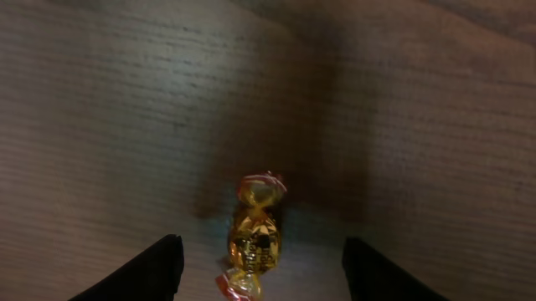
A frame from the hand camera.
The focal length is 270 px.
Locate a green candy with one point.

No green candy visible

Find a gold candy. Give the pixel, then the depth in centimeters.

(x=255, y=238), 9.5cm

